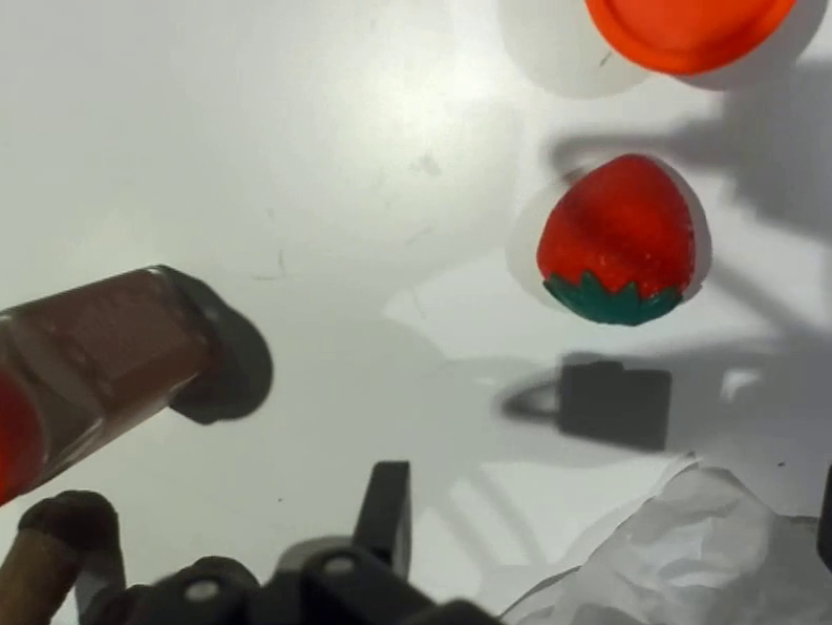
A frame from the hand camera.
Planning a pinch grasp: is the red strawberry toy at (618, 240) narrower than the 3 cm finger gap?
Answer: No.
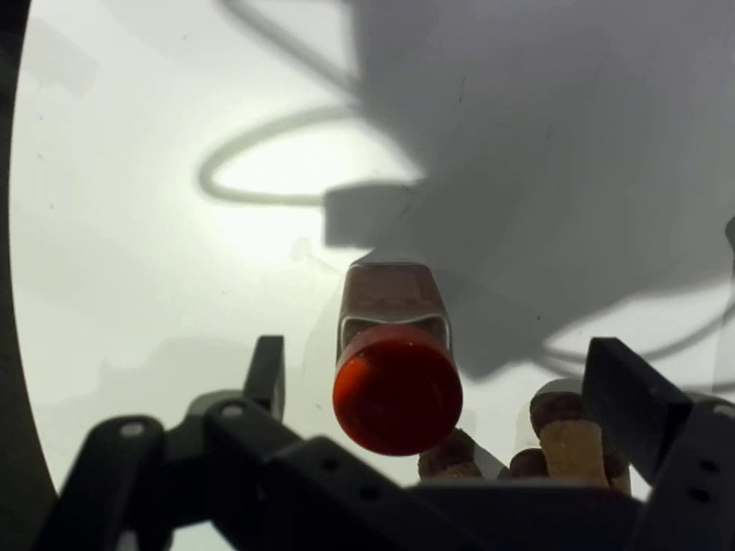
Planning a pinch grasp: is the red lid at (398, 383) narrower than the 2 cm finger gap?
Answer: No.
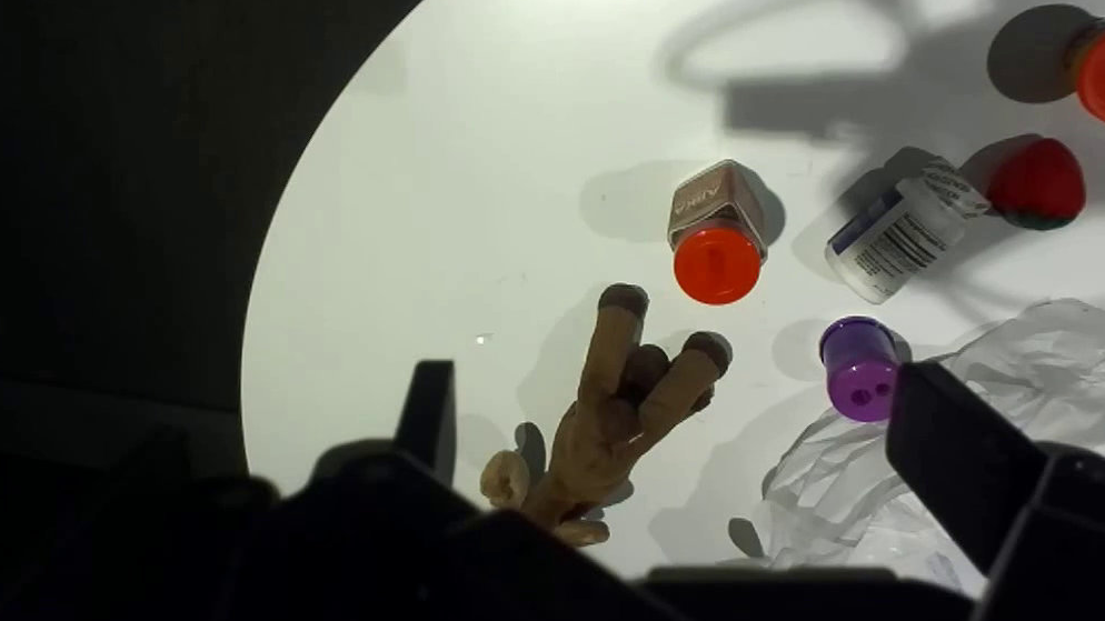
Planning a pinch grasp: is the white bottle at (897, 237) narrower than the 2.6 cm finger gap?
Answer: No.
